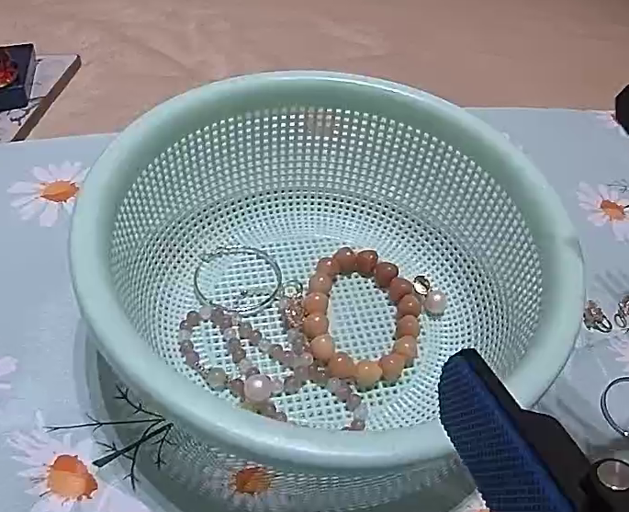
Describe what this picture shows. A pale green plastic mesh basket holding beaded bracelets, a thin bangle and other small jewelry sits on a light blue daisy-print cloth, with a blue and black gripper finger reaching in from the lower right.
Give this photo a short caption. Jewelry in a mint-green basket
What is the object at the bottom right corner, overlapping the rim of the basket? It is a gripper finger with a textured blue pad and black body.
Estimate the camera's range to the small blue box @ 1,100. About 38.4 cm.
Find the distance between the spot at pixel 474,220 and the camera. About 28.6 cm.
